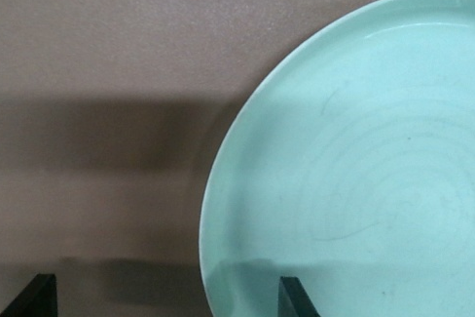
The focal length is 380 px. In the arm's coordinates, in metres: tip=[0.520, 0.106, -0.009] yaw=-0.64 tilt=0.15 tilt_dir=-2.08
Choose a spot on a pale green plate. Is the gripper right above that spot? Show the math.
Pale green plate: at (355, 183)
Going straight down, the gripper lands at: (169, 283)
Offset right in the picture ≈ 0.080 m
Offset up in the picture ≈ 0.043 m
Picture right, in the arm's axes = (cos(yaw), sin(yaw)) = (cos(-0.64), sin(-0.64)) = (0.802, -0.597)
Picture up, in the arm's axes = (-sin(yaw), cos(yaw)) = (0.597, 0.802)
Move = offset right · picture right + offset up · picture up = 0.080 · (0.802, -0.597) + 0.043 · (0.597, 0.802) = (0.090, -0.013) m
Target = tip + move = (0.520, 0.106) + (0.090, -0.013) = (0.610, 0.093) m
Length of the move = √(0.090² + (-0.013)²) = 0.091 m
Lined up (within 0.02 m)? 0.091 ≥ 0.02, so no
